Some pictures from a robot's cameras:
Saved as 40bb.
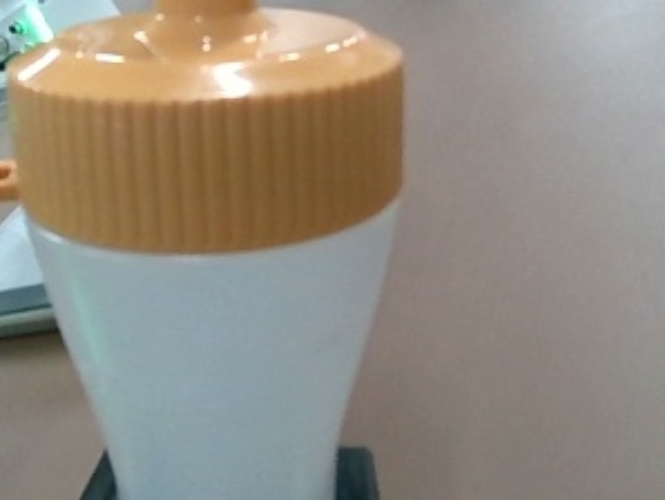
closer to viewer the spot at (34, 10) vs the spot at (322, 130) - The spot at (322, 130)
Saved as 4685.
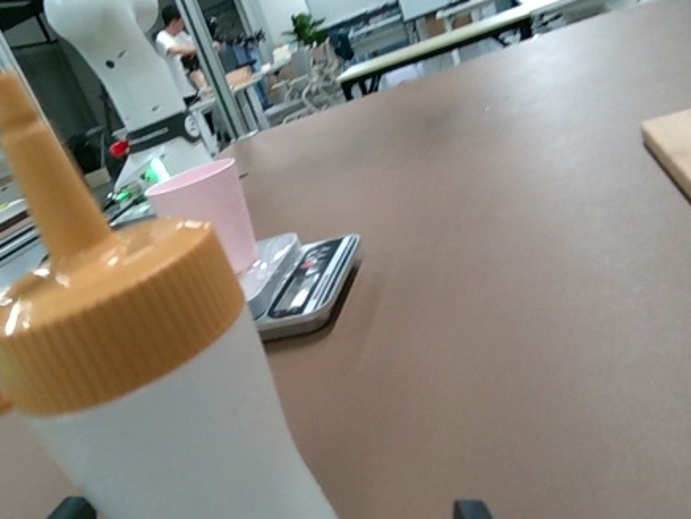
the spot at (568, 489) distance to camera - 9.2 in
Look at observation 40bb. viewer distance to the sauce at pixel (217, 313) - 3.7 in
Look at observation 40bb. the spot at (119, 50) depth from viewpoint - 3.7 in
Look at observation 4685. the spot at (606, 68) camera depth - 35.8 in
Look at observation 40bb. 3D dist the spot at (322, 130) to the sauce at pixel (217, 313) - 0.9 in
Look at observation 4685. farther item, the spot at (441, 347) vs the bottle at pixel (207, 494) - The spot at (441, 347)
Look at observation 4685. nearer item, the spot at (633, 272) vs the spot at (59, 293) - The spot at (59, 293)
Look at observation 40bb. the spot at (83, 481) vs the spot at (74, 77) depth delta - 10.3 in
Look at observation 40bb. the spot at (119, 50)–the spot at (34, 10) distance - 38.6 in
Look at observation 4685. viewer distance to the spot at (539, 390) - 11.7 in
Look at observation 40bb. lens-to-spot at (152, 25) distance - 3.8 in
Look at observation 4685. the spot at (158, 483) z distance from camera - 4.4 in
